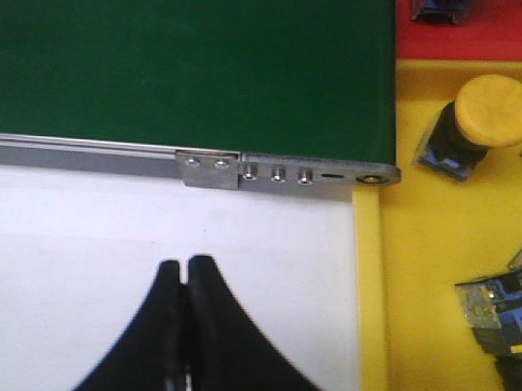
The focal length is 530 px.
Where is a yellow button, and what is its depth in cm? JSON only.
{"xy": [492, 103], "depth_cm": 26.0}
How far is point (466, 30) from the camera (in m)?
0.351
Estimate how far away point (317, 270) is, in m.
0.318
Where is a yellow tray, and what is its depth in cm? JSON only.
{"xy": [451, 231], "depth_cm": 31.8}
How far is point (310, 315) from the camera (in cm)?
31.1
